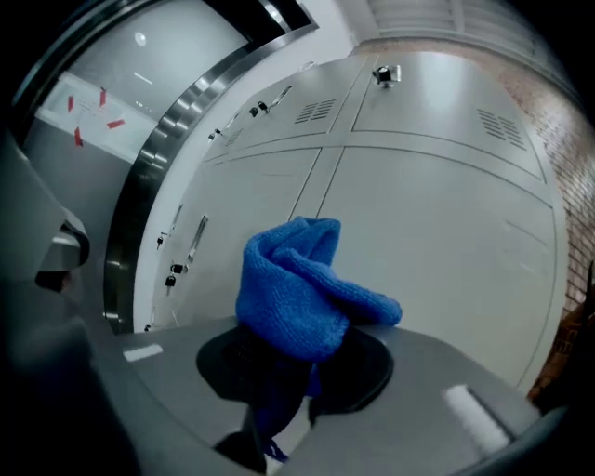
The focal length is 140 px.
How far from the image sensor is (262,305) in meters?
0.060

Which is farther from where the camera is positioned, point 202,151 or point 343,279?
point 202,151

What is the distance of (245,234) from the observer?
188 mm

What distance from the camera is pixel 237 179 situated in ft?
0.815

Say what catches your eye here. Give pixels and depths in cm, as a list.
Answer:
- cloth [297, 289]: 6.3 cm

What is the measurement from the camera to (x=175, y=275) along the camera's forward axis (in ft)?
1.004

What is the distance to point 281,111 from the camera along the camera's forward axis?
0.871 ft

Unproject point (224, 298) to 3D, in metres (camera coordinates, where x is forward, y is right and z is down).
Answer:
(0.176, -0.104, 0.086)

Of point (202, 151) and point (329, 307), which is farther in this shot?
point (202, 151)

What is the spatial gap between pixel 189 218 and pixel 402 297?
0.481 m

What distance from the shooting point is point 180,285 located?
0.270 m

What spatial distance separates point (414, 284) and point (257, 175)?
24.5cm

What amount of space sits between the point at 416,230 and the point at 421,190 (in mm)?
38

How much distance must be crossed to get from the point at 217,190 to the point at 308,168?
0.233 m

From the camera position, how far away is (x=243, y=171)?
24.7 centimetres

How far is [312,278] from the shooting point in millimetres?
67

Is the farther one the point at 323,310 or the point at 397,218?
the point at 397,218

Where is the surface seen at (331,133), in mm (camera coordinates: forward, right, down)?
(165, 45, -144)
